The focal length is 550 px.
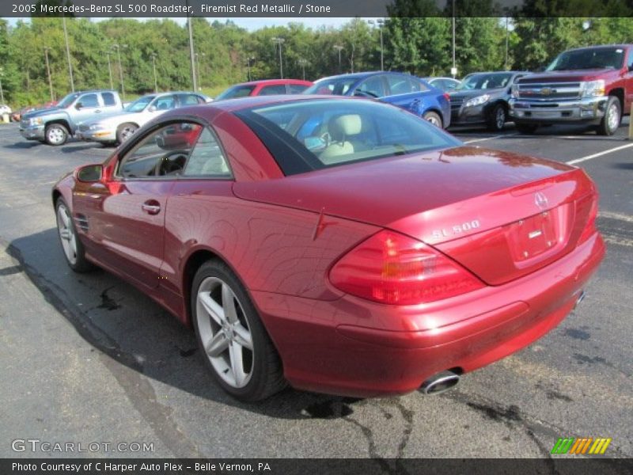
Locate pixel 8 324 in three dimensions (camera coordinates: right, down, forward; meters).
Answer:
(-2.17, 0.62, 3.86)

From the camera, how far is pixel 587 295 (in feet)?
12.3

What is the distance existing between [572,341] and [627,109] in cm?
1080

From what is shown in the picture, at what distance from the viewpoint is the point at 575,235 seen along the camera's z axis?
2.58 meters

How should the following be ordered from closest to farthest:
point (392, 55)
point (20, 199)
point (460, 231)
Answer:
1. point (460, 231)
2. point (20, 199)
3. point (392, 55)

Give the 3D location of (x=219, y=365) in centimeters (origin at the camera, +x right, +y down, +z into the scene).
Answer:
(-51, 67, 285)

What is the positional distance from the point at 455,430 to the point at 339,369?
26.8 inches

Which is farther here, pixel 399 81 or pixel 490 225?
pixel 399 81

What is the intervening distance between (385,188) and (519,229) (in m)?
0.57

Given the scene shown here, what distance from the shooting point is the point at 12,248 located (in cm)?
598

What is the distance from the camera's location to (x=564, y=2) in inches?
2048

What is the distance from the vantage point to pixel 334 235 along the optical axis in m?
2.11

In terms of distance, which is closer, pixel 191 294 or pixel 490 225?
pixel 490 225

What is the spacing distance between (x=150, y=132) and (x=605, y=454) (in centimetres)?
310

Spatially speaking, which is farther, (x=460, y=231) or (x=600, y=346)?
(x=600, y=346)

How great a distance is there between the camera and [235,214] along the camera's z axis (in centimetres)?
255

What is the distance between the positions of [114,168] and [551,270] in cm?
300

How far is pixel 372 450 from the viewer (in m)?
2.31

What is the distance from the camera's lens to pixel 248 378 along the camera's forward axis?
258cm

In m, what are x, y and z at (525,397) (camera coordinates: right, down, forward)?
(1.01, 0.77, 2.63)

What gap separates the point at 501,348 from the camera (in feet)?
7.32

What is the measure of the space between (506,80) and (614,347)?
1292 cm

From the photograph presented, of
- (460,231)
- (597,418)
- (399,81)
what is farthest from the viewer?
(399,81)
